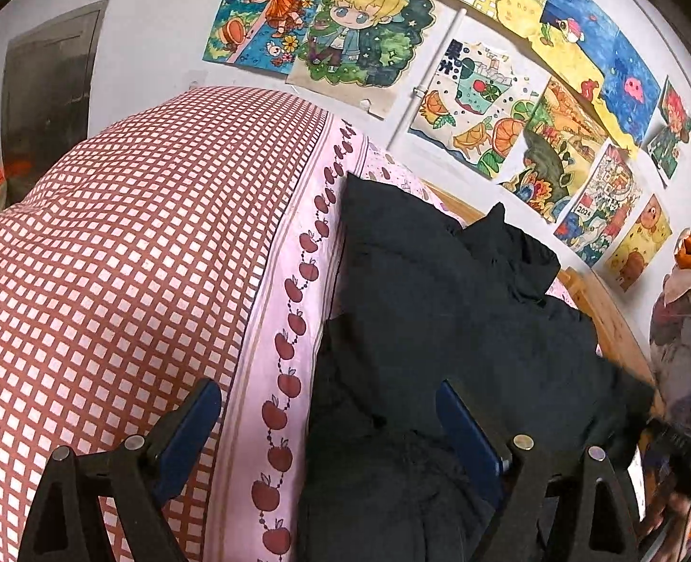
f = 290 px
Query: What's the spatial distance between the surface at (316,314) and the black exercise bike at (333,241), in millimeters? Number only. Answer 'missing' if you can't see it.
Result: missing
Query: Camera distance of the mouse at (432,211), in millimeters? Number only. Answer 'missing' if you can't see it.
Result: missing
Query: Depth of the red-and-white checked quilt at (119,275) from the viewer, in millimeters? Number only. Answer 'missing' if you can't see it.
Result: 121
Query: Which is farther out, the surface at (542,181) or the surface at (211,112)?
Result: surface at (542,181)
